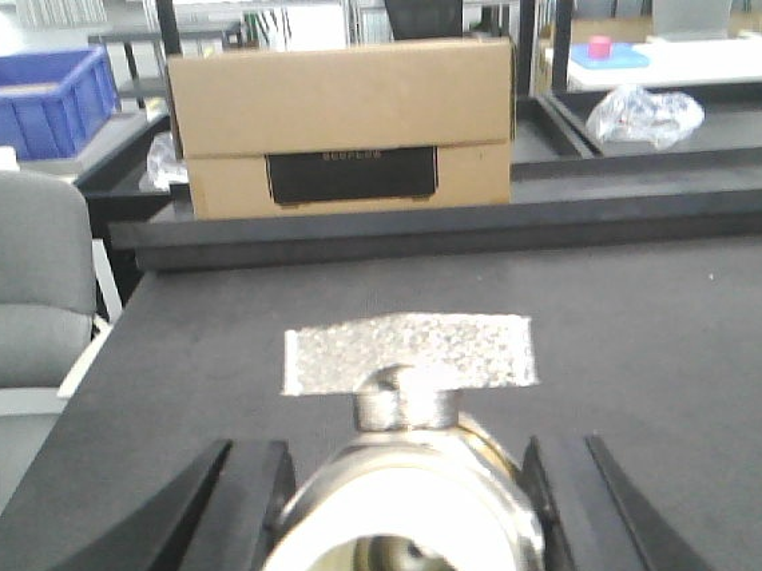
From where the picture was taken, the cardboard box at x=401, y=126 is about 94 cm away.
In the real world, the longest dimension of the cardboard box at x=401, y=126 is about 46 cm.
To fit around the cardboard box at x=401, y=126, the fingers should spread 22 cm.
